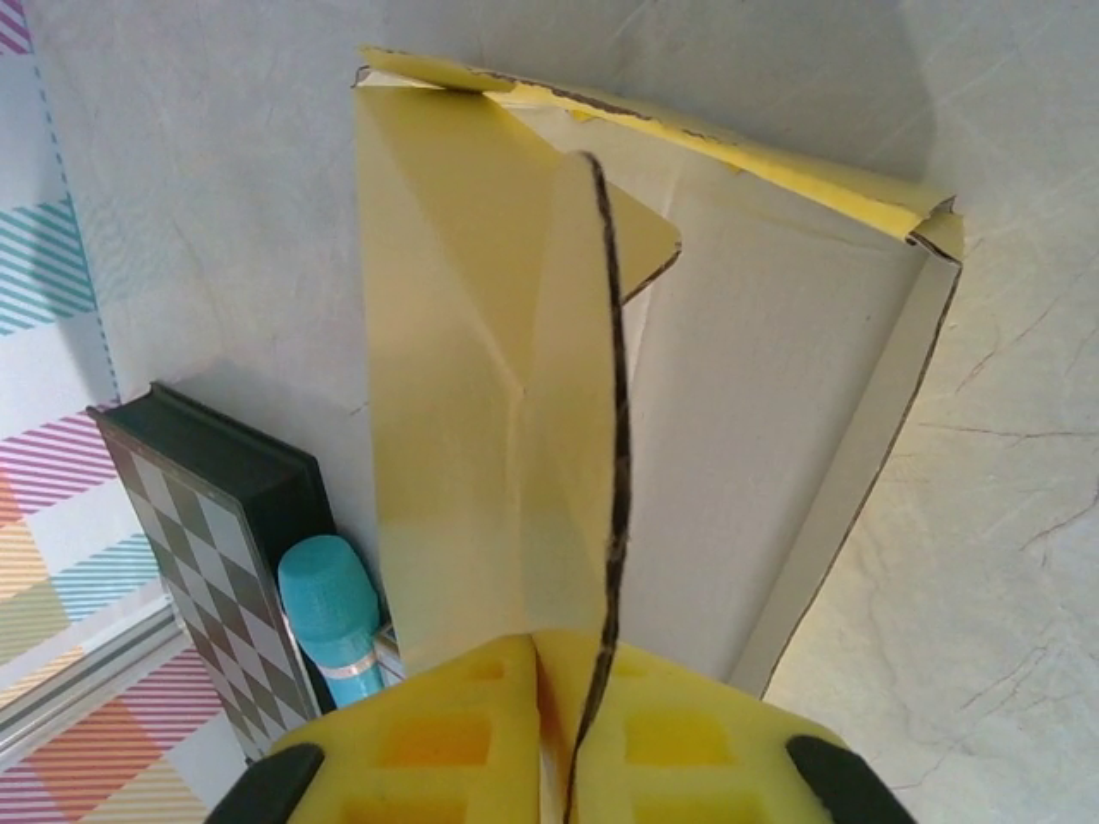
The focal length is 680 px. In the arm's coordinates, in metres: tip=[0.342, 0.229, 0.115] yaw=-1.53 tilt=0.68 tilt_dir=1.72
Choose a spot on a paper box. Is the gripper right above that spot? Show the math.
Paper box: pixel (783, 335)
Going straight down, the gripper lands at: (819, 389)
Offset right in the image ≈ -0.011 m
Offset up in the image ≈ 0.011 m
Image right, in the arm's axes = (cos(yaw), sin(yaw)) = (cos(-1.53), sin(-1.53)) = (0.041, -0.999)
Image up, in the arm's axes = (-sin(yaw), cos(yaw)) = (0.999, 0.041)
Move = offset right × image right + offset up × image up = -0.011 × (0.041, -0.999) + 0.011 × (0.999, 0.041) = (0.011, 0.011) m
Goal = tip + move = (0.342, 0.229) + (0.011, 0.011) = (0.353, 0.240) m
Length of the move = √(0.011² + 0.011²) = 0.016 m
Lined up (within 0.02 m)? 0.016 < 0.02, so yes
